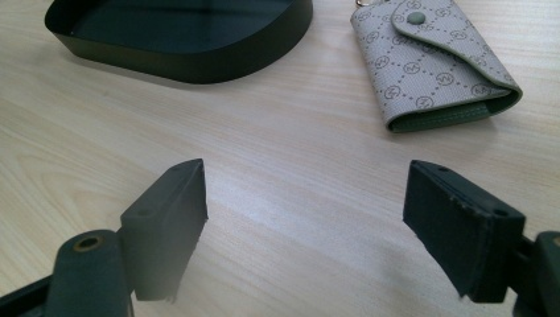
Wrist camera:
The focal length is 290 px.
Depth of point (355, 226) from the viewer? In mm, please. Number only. 142
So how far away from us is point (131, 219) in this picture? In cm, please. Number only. 6.2
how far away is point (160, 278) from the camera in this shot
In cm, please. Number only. 6.7
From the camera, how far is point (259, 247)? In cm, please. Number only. 14.7
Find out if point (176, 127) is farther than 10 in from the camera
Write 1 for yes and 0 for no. 0
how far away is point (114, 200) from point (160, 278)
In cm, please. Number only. 14.1
